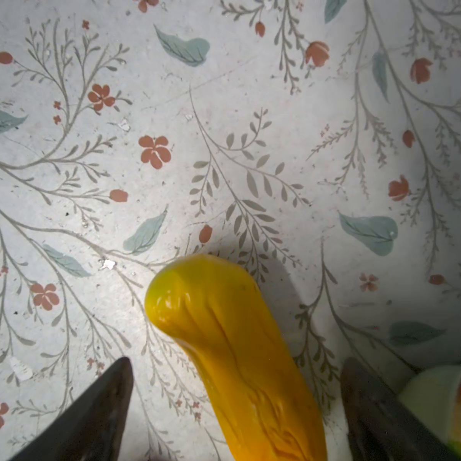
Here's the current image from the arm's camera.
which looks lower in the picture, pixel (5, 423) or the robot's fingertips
pixel (5, 423)
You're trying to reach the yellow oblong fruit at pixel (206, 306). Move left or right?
left
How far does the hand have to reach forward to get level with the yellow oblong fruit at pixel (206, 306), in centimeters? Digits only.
1.5
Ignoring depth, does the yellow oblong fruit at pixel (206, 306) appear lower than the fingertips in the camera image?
no
